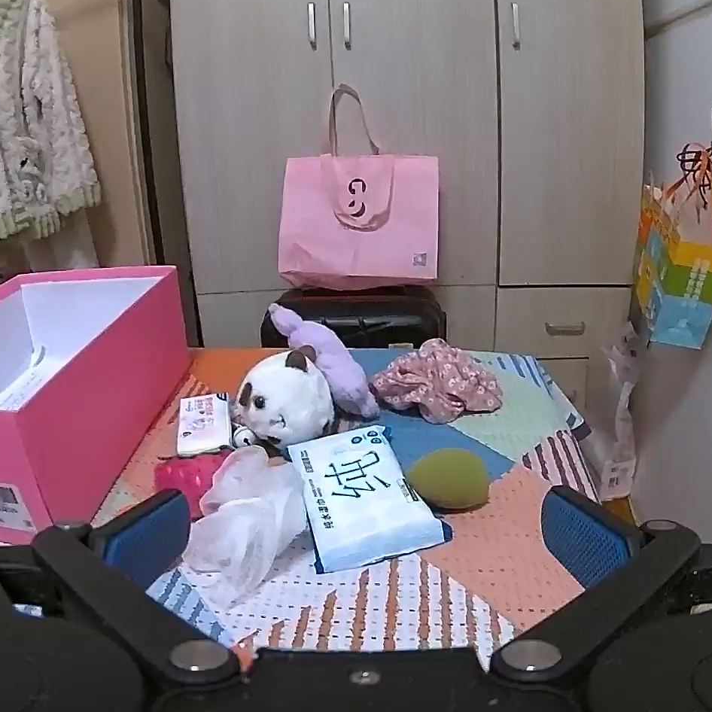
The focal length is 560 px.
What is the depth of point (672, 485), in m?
1.025
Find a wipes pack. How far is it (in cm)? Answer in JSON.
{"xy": [366, 516], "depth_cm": 34.0}
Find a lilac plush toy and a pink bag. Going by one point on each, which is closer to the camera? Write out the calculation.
Lilac plush toy: pixel (345, 377), depth ≈ 44.5 cm
Pink bag: pixel (358, 217), depth ≈ 108.6 cm
Depths: 44.5 < 108.6
Closer: lilac plush toy
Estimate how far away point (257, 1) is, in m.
0.996
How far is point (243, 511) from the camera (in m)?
0.312
